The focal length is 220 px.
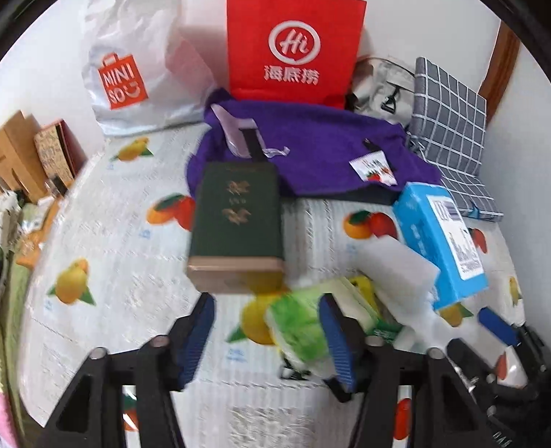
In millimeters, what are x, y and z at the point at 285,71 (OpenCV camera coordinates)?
(20, -274, 334)

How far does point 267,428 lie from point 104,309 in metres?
0.20

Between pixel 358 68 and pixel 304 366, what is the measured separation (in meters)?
0.52

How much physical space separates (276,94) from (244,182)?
0.878 feet

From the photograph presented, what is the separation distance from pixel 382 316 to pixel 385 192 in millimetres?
159

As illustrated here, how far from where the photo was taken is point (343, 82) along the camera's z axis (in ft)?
1.14

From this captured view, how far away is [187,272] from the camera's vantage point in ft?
0.53

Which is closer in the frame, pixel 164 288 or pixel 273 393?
pixel 273 393

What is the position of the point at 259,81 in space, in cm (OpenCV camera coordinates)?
(-2.6, -26.4, 35.3)

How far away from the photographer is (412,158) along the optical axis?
330 mm

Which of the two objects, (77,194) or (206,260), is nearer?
(206,260)

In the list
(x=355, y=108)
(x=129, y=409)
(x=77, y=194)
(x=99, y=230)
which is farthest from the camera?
(x=355, y=108)

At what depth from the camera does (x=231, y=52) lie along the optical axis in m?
0.30

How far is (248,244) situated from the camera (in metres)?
0.17

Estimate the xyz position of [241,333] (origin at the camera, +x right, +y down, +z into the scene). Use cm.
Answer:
(-3.1, 10.0, 18.7)

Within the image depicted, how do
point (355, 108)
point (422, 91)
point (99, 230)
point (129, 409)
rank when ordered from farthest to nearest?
point (355, 108) > point (422, 91) > point (99, 230) > point (129, 409)

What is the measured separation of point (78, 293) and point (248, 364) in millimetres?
215

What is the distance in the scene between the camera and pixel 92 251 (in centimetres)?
21.2

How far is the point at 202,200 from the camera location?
0.19 m

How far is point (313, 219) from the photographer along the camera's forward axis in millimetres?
269

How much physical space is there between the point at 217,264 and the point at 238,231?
0.106 ft

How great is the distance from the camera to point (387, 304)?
0.641 ft
